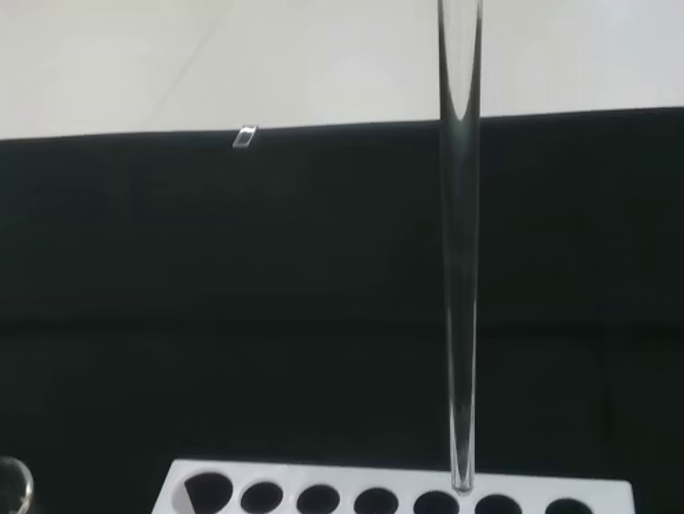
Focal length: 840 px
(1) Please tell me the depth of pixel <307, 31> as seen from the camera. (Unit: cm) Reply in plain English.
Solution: From the lens, pixel <307, 31> is about 292 centimeters away.
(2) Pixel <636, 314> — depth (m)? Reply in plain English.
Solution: Pixel <636, 314> lies at roughly 0.62 meters from the camera.
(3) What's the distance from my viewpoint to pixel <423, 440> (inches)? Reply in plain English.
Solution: Pixel <423, 440> lies at roughly 21 inches from the camera.
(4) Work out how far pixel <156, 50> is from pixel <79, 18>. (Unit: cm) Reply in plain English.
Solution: Pixel <79, 18> lies at a distance from pixel <156, 50> of about 58 centimeters.
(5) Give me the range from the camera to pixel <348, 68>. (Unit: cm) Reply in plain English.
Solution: Measured from the camera, pixel <348, 68> is 263 centimeters away.
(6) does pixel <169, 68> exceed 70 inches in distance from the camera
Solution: Yep
